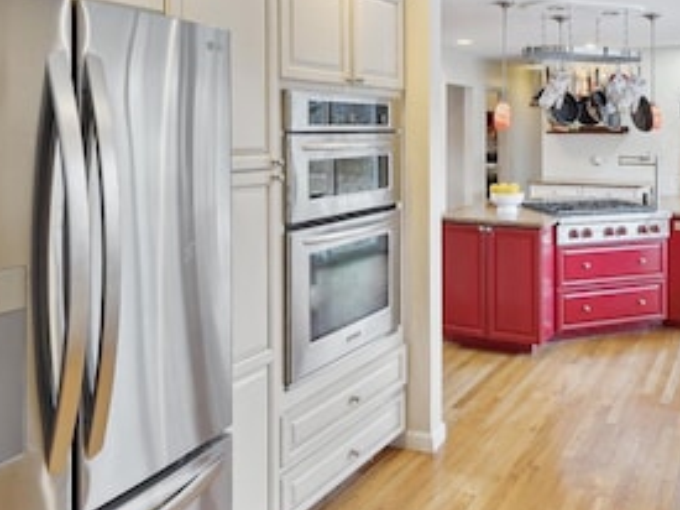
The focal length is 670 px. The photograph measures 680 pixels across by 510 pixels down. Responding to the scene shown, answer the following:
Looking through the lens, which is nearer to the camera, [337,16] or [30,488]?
[30,488]

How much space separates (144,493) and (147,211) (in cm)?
61

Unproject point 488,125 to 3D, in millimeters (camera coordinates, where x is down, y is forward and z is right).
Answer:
(-1632, 8100, 1878)

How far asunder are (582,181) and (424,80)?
4758 millimetres

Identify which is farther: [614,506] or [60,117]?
[614,506]

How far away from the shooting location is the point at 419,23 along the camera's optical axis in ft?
9.19

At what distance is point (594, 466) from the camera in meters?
2.86

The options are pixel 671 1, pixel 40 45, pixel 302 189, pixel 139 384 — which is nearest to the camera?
pixel 40 45

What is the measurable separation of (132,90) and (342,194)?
1.11 m

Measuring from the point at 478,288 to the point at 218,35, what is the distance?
10.0 ft

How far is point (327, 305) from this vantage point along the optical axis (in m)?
2.55

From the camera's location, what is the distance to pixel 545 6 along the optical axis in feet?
14.5

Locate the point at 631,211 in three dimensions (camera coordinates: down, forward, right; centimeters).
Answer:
(-29, 445, 208)

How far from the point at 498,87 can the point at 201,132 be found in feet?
22.6

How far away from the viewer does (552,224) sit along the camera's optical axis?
13.9 feet

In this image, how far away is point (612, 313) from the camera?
4510mm

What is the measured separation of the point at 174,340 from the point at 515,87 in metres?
6.86

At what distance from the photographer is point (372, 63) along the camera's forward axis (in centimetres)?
264

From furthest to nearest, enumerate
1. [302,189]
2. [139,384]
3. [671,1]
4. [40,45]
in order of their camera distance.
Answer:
[671,1]
[302,189]
[139,384]
[40,45]

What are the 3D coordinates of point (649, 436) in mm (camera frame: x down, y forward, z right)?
(865, 3054, 1467)

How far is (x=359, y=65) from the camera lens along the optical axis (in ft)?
8.40

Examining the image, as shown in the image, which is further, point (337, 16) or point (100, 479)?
point (337, 16)

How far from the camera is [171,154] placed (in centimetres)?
165
